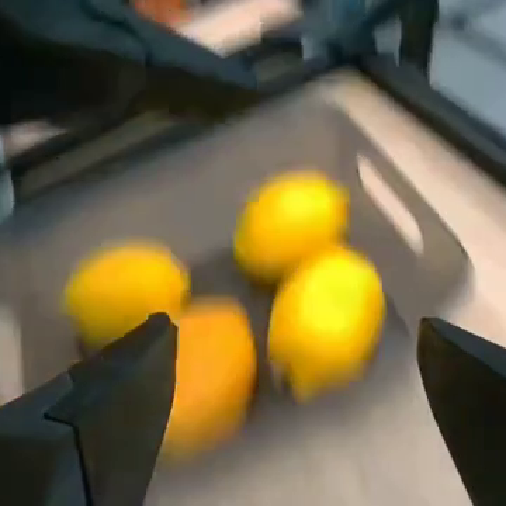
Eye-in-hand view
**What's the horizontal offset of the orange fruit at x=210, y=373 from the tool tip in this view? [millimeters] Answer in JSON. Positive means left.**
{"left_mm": 31}

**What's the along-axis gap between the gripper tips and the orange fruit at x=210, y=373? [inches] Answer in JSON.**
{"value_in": 2.3}

